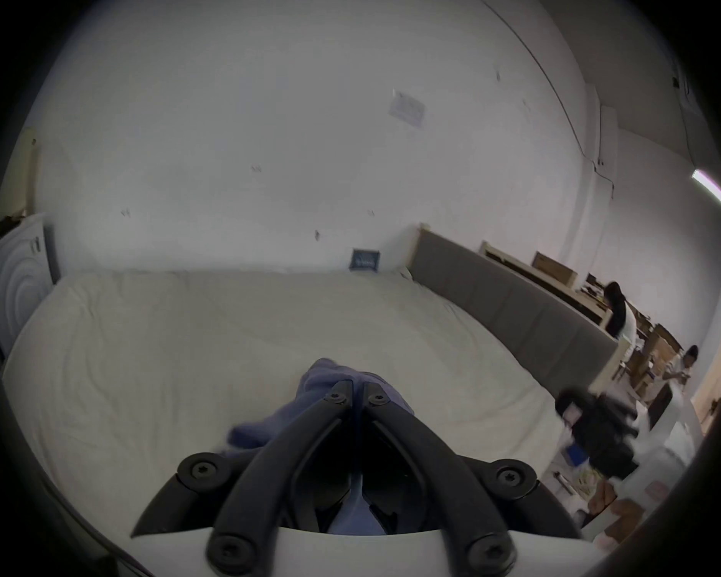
Operator: How far away from the viewer does point <425, 411> sit in centimeters?
Robot: 46.9cm
Operator: Point <396, 243> and point <226, 365>: distance in centimeters?
Robot: 112.3cm
Operator: Looking at this photo, what's the depth of point <295, 347> in centimeters?
Robot: 57.6cm
Operator: Point <456, 152> vs point <226, 365>: how much deeper into the scene is the first in centimeters?
Robot: 72.6cm
Operator: For this image, determine the depth of point <251, 325>. I need it in centimeters.
Robot: 60.6cm
Operator: What depth does the camera see point <396, 243> at in centimeters?
Robot: 131.4cm
Operator: Checking: how far is point <251, 335> from my camera right now in centimeters?
Robot: 56.8cm
Operator: distance point <295, 347> and point <251, 325>
I need it in centimeters.
Robot: 16.1cm
